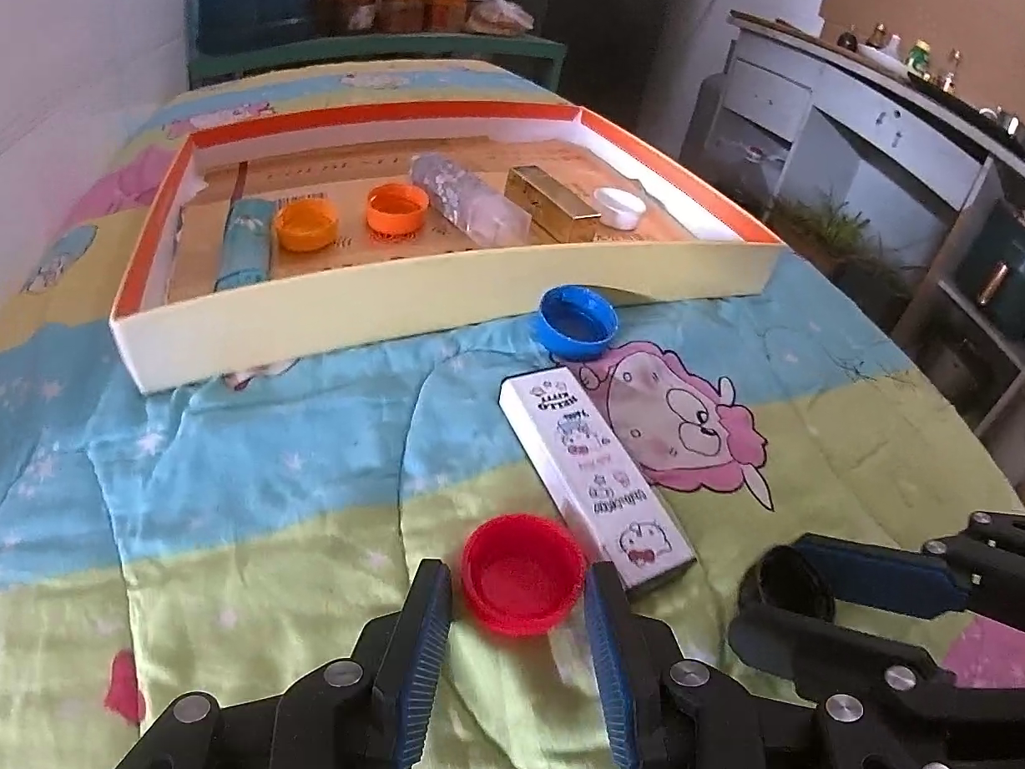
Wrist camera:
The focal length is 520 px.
> How wide is the white cartoon-printed box from the gripper's point of view? (Unit: metres)
0.027 metres
> Could you estimate how far the white cartoon-printed box is from the camera? (Unit: metres)
0.144 metres
> Can you tell how far the red cap at pixel (522, 583) is from the camera? (Unit: metres)
0.126 metres
